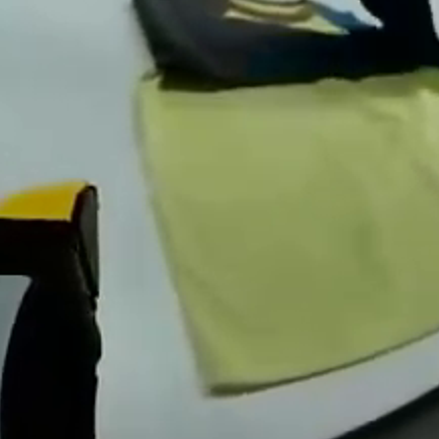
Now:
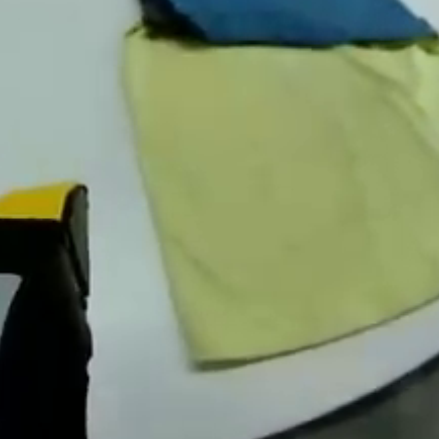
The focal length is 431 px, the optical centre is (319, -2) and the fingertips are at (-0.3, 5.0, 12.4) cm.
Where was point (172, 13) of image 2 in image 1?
[184, 57]
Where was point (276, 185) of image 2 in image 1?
[287, 219]
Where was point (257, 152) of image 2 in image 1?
[269, 188]
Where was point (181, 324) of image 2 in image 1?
[194, 350]
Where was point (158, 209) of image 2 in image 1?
[171, 241]
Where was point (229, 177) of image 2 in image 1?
[241, 211]
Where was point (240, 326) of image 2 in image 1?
[252, 353]
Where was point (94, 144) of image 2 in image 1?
[109, 183]
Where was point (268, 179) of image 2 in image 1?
[279, 213]
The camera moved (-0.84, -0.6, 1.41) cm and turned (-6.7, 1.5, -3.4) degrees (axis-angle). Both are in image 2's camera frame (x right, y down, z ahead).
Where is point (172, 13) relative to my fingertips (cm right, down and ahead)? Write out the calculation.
Same point in image 1: (184, 57)
Lens distortion: too large to triangulate
Depth: about 33.0 cm
Right of the camera: about -11.7 cm
Down from the camera: about 1.2 cm
Offset = (right, down, depth) - fingertips = (-11.7, 1.2, 33.0) - (-0.3, 5.0, 12.4) = (-11.4, -3.8, 20.6) cm
Would the fingertips close on that exact spot? no
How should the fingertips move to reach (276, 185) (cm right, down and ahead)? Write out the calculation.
Same point in image 1: (287, 219)
Lens distortion: too large to triangulate
Depth: about 24.7 cm
Right of the camera: about -2.7 cm
Down from the camera: about 11.5 cm
Offset = (right, down, depth) - fingertips = (-2.7, 11.5, 24.7) - (-0.3, 5.0, 12.4) = (-2.4, 6.5, 12.3) cm
Would the fingertips close on that exact spot? no
